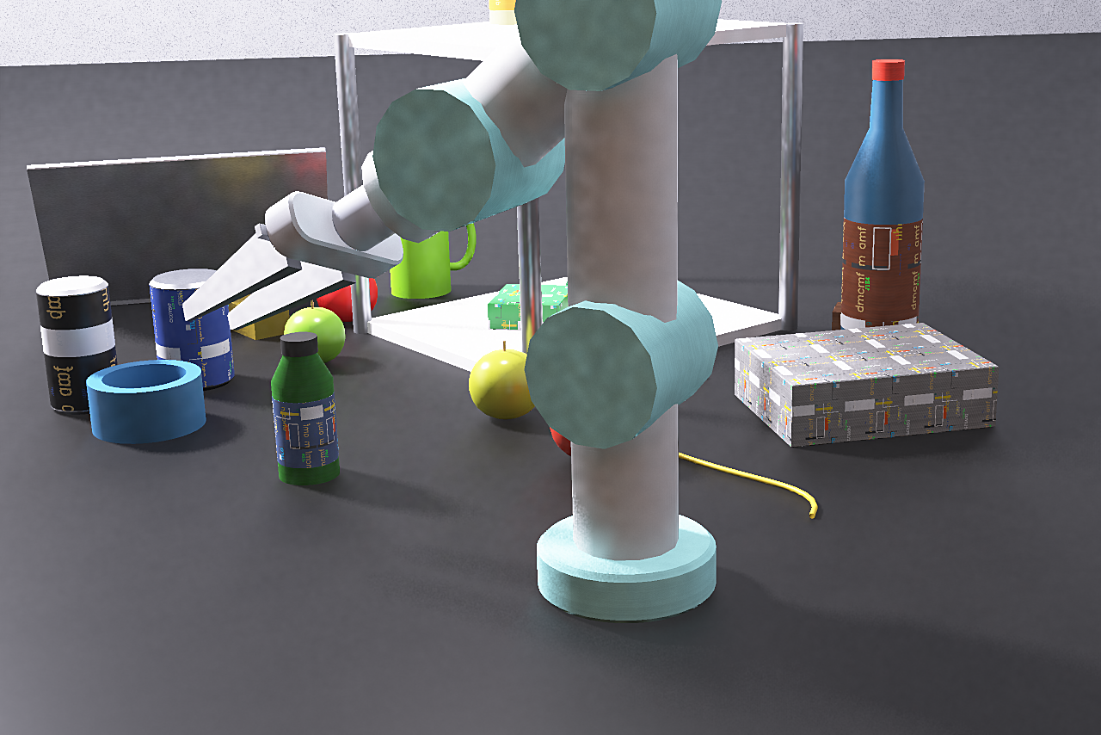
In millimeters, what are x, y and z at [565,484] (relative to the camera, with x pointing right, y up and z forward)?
(12, -95, 1249)

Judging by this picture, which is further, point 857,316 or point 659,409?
point 857,316

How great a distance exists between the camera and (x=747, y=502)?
120.0 centimetres

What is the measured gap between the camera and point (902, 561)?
1.085m

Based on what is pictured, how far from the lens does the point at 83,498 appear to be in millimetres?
1248

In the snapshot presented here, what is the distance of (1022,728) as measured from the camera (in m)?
0.865

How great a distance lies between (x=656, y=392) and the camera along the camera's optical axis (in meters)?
0.950

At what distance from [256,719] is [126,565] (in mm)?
264

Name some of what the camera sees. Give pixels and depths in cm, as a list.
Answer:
- can [195, 336]: 149.8 cm
- bottle [304, 413]: 124.5 cm

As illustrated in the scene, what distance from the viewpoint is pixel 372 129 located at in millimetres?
3284

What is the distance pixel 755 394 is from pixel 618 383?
1.510 feet

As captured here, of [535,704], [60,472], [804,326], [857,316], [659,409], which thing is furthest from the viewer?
[804,326]

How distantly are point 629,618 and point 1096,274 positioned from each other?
1108 millimetres

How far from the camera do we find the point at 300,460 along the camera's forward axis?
1256 mm

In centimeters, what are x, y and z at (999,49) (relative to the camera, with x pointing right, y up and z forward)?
(133.6, 94.6, 455.2)

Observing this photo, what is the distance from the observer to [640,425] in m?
0.961

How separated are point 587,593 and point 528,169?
0.924 ft

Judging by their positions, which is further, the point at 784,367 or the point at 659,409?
the point at 784,367
